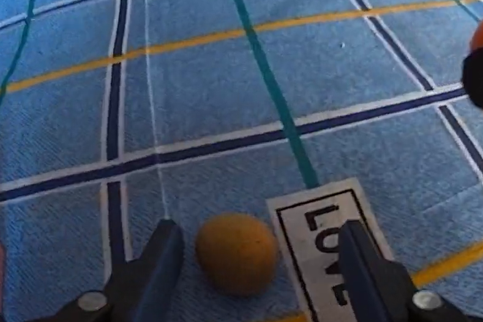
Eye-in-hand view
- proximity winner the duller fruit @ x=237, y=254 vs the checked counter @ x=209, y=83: the duller fruit
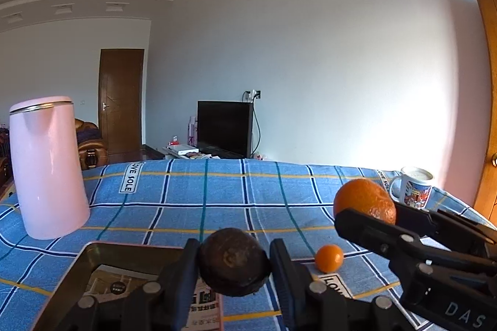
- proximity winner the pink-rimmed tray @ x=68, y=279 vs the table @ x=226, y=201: the pink-rimmed tray
